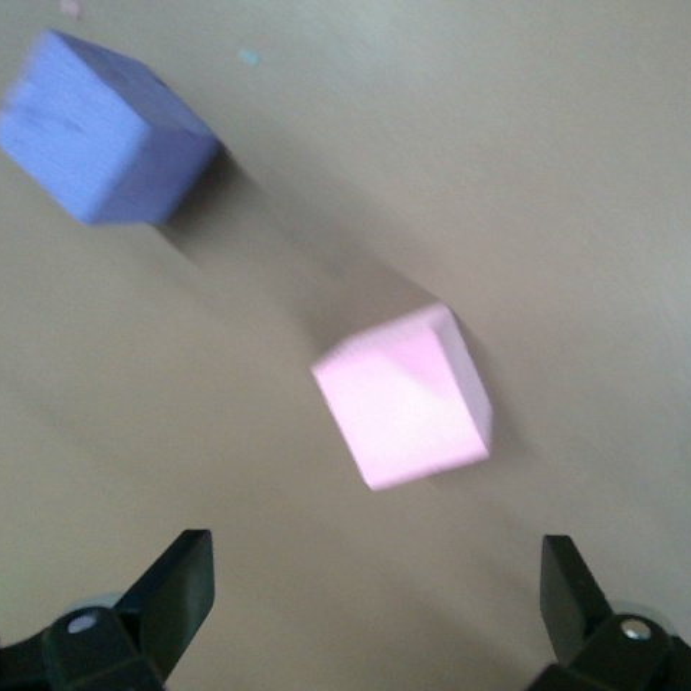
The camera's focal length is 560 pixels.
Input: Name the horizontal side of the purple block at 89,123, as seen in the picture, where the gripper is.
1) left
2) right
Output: 2
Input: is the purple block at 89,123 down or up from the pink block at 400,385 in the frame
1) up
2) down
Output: 1
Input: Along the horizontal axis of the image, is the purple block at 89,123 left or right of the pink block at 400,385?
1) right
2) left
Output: 2
